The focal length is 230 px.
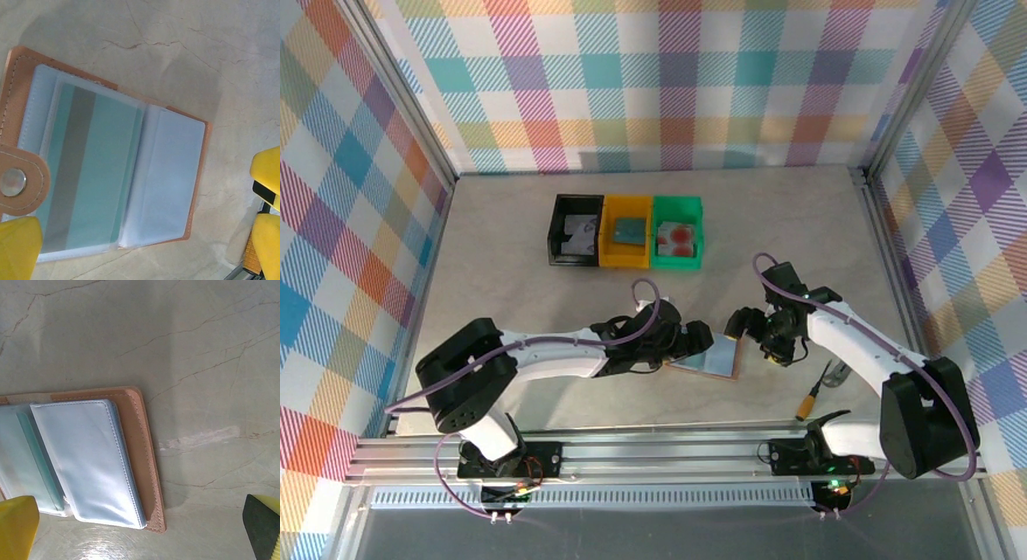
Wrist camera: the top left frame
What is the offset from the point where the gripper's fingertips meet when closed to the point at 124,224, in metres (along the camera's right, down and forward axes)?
(-0.012, 0.019, 0.054)

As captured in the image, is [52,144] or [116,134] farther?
[116,134]

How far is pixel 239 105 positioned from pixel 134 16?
15.4cm

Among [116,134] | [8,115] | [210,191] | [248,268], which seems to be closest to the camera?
[8,115]

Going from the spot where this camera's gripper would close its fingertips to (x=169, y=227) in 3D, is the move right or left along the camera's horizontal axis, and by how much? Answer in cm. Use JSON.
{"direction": "right", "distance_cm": 2.0}

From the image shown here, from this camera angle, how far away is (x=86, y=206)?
0.126m

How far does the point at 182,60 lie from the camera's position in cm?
18.0

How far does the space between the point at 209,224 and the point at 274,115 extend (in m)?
0.186

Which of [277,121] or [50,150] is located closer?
[50,150]

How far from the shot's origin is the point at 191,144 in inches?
7.04

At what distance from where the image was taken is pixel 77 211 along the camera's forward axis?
123mm

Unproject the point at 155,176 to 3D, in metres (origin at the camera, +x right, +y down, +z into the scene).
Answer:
(0.011, 0.025, 0.157)

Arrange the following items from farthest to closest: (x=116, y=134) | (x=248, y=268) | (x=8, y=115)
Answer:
(x=248, y=268), (x=116, y=134), (x=8, y=115)

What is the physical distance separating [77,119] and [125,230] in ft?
0.258

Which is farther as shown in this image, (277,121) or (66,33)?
(277,121)

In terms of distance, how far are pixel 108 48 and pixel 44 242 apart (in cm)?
11.2

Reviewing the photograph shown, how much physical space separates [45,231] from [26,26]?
0.328ft

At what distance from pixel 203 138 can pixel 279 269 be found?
0.127 metres

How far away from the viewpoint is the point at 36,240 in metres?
0.092

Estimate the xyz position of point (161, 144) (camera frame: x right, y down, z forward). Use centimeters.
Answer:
(1.5, 0.3, 15.8)

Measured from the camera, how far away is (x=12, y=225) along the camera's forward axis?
8.1 centimetres

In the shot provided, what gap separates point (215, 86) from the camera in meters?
0.213

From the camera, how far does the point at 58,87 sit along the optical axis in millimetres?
112

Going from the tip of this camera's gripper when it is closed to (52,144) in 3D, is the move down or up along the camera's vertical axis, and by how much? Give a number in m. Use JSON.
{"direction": "up", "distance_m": 0.033}

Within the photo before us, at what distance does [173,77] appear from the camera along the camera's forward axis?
176 millimetres

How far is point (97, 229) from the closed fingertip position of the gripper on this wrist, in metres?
0.051

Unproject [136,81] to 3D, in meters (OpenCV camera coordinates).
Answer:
(-0.002, -0.039, 0.154)
